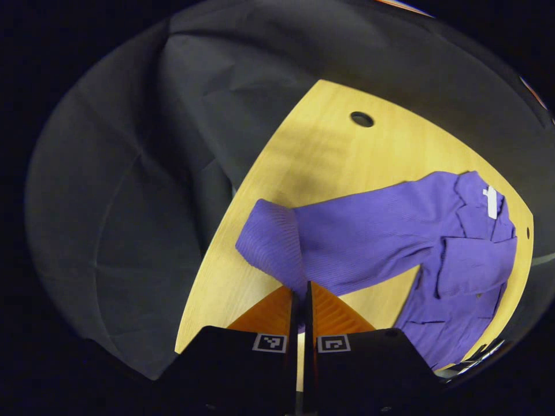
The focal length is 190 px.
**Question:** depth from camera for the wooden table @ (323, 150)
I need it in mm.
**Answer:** ~297 mm

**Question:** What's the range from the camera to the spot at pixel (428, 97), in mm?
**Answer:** ~248 mm

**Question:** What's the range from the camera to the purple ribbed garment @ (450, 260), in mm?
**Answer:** ~205 mm

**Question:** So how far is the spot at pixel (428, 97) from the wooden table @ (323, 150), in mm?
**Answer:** ~338 mm

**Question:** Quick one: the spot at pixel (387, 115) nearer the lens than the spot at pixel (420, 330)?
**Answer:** no

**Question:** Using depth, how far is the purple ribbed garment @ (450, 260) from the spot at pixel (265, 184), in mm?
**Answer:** ~358 mm

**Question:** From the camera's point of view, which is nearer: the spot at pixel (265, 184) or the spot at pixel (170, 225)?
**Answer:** the spot at pixel (265, 184)

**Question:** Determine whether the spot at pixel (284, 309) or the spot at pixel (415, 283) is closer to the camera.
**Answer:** the spot at pixel (284, 309)

